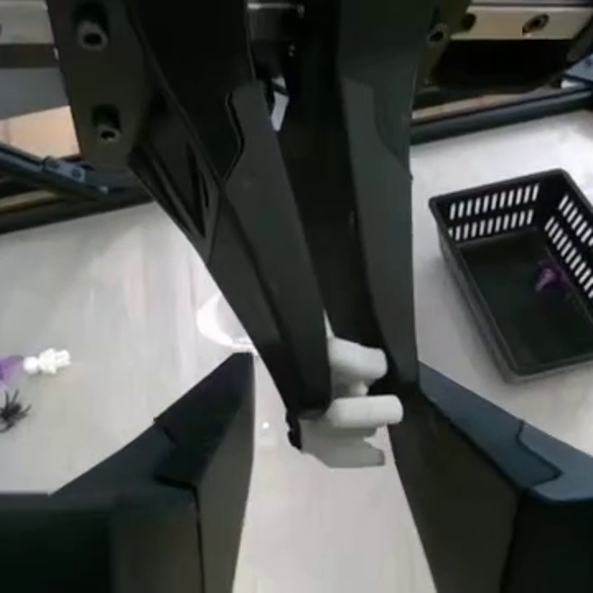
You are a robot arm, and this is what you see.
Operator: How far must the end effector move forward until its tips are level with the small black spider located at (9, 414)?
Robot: Approx. 10.0 in
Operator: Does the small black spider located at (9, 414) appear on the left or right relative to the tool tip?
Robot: Left
